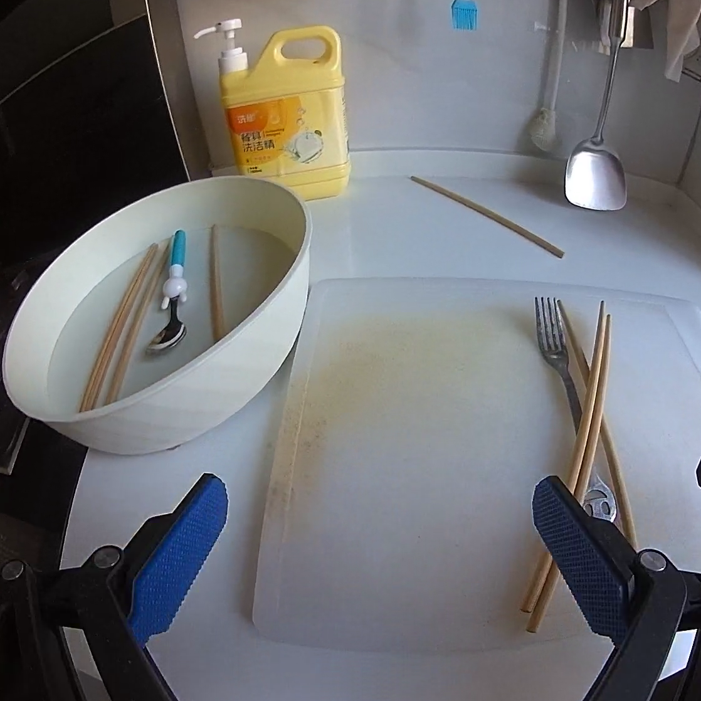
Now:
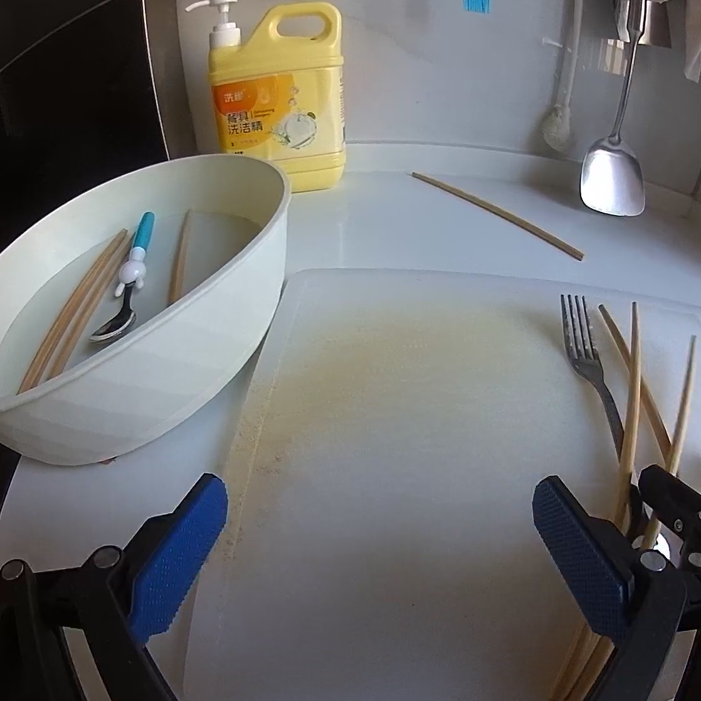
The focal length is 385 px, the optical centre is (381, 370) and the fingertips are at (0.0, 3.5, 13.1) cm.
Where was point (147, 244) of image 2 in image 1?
[183, 261]
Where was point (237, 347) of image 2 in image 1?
[277, 350]
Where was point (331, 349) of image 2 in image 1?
[351, 348]
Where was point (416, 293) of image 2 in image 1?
[416, 298]
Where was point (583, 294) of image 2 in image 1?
[556, 294]
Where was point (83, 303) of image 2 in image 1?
[130, 314]
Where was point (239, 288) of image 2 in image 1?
[280, 308]
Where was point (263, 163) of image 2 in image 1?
[281, 187]
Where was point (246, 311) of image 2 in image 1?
[284, 324]
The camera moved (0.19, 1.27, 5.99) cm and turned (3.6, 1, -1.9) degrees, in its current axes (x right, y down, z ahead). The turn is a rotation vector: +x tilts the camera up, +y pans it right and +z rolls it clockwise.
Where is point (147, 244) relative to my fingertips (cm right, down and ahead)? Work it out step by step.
Same point in image 1: (183, 261)
Lens distortion: too large to triangulate
Estimated depth ≈ 25.5 cm
Right of the camera ≈ -18.7 cm
Down from the camera ≈ -10.1 cm
From the fingertips = (right, down, depth) - fingertips = (-18.7, -10.1, 25.5) - (0.0, 3.5, 13.1) = (-18.7, -13.6, 12.4) cm
Would the fingertips close on that exact spot? no
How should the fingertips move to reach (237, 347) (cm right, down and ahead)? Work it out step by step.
Same point in image 1: (277, 350)
Lens distortion: too large to triangulate
Estimated depth ≈ 18.9 cm
Right of the camera ≈ -7.4 cm
Down from the camera ≈ -1.2 cm
From the fingertips = (right, down, depth) - fingertips = (-7.4, -1.2, 18.9) - (0.0, 3.5, 13.1) = (-7.4, -4.7, 5.8) cm
Would the fingertips close on that exact spot? no
